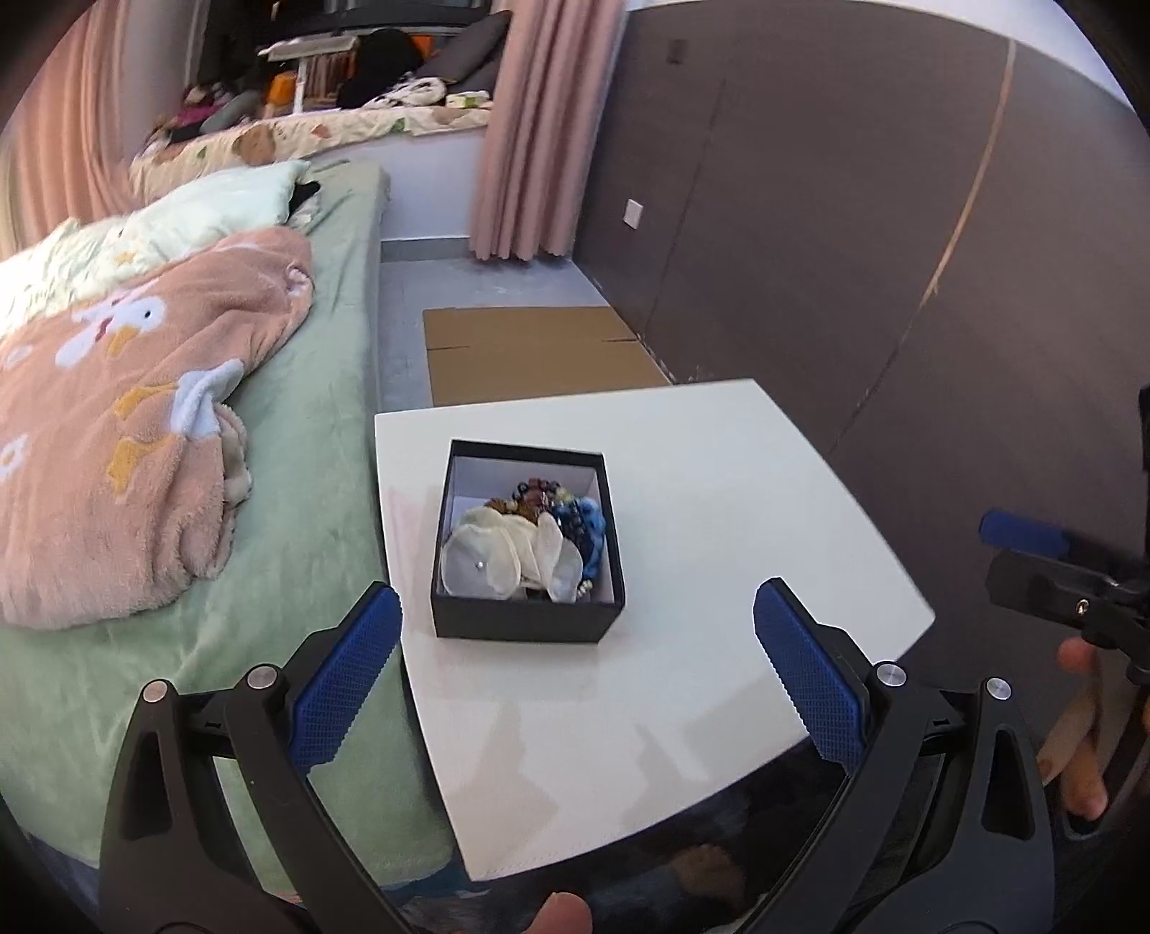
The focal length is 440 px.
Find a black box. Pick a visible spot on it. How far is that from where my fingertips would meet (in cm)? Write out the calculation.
Where the fingertips would meet: pixel (574, 577), depth ≈ 13.1 cm
Black box: pixel (485, 471), depth ≈ 30.4 cm
Ahead = object depth - fingertip depth = 30.4 - 13.1 = 17.3 cm
Right of the fingertips ≈ -6.2 cm
Down from the fingertips ≈ -2.8 cm
Distance = sqrt(ahead^2 + right^2 + down^2) = sqrt(17.3^2 + (-6.2)^2 + (-2.8)^2) = 18.6 cm
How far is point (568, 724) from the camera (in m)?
0.229
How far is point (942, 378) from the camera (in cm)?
54.3
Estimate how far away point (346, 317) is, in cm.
49.4
